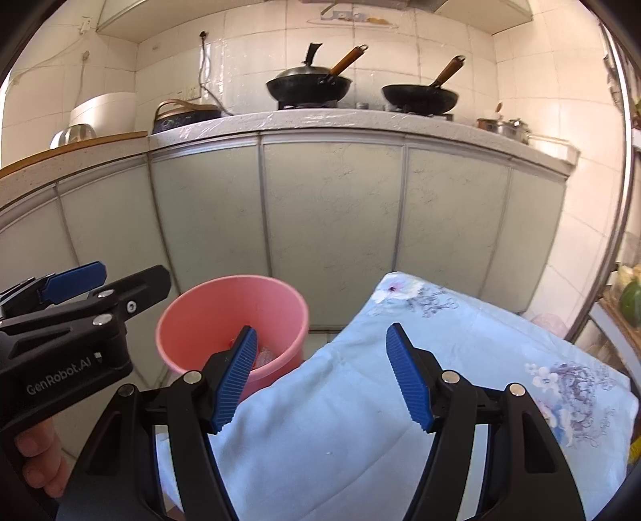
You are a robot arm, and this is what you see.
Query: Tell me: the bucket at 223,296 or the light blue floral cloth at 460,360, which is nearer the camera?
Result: the light blue floral cloth
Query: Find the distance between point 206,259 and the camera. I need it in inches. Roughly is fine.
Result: 30 in
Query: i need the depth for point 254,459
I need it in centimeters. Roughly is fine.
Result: 16 cm
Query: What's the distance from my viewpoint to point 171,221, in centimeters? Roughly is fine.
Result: 69 cm
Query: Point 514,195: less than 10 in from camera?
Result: nope
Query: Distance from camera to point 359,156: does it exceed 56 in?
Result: nope
